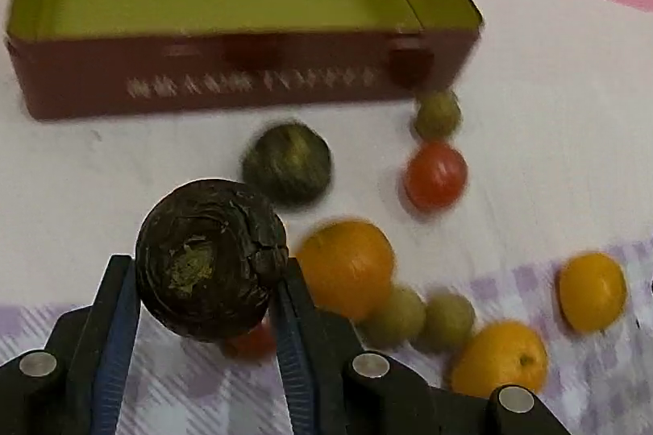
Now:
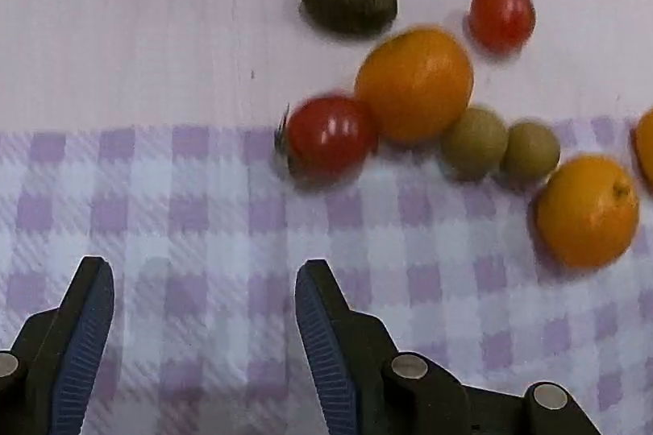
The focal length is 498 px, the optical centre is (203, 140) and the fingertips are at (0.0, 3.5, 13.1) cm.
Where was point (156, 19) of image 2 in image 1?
[103, 192]
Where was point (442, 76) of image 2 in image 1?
[365, 273]
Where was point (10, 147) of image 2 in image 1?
out of view
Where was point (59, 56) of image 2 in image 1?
[11, 225]
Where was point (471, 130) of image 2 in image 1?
[391, 311]
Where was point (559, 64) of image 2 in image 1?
[489, 210]
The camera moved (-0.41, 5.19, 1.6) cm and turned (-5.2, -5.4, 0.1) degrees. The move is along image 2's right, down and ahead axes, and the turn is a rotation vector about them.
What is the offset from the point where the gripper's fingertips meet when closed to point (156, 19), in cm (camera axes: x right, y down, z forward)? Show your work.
Same point in image 1: (103, 192)
Lens distortion: small
With the camera's turn undone = (103, 192) rotated by (5.2, 5.4, -0.1) degrees = (152, 146)
Shift in y = 146 − 19 = 127 px
Pixels from centre = 146 − 140 = 6 px
Depth = (focal length × move down − pixels from centre × move ahead) ÷ shift = (498 × 5.19 − 6 × 1.6) ÷ 127 = (2584.62 − 9.6) ÷ 127 = 2575.02 ÷ 127 = 20.3 cm
Right of the camera = (x − centre x) × depth ÷ focal length = (156 − 203) × 20.3 ÷ 498 = -1.9 cm
Down from the camera = (y − centre y) × depth ÷ focal length = (19 − 140) × 20.3 ÷ 498 = -4.9 cm
From the fingertips = (right, down, depth) − fingertips = (-1.9, -4.9, 20.3) − (0.0, 3.5, 13.1) = (-1.9, -8.4, 7.2) cm
Would closing now pinch that exact spot? no
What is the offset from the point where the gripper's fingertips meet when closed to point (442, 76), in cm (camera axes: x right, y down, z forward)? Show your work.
Same point in image 1: (365, 273)
Lens distortion: too large to triangulate
Depth ≈ 14.3 cm
Right of the camera ≈ 7.5 cm
Down from the camera ≈ -2.0 cm
From the fingertips = (right, down, depth) − fingertips = (7.5, -2.0, 14.3) − (0.0, 3.5, 13.1) = (7.5, -5.5, 1.2) cm
Would closing now pinch that exact spot? no
